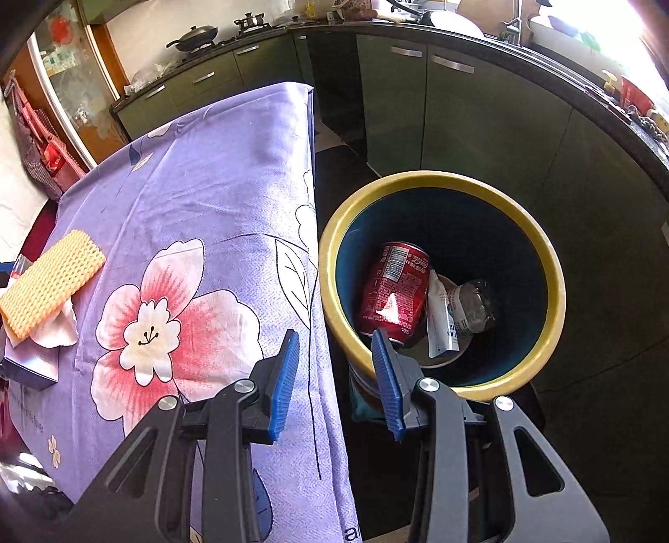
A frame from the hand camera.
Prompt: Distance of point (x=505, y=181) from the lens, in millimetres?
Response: 458 mm.

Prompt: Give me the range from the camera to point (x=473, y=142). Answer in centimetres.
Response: 49.6 cm.

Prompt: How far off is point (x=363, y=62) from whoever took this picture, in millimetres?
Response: 712 mm.

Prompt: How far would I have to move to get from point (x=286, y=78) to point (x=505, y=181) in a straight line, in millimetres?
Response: 1603 mm.

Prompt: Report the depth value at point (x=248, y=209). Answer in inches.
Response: 7.5 in.

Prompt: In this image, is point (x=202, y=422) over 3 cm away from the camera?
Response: Yes.

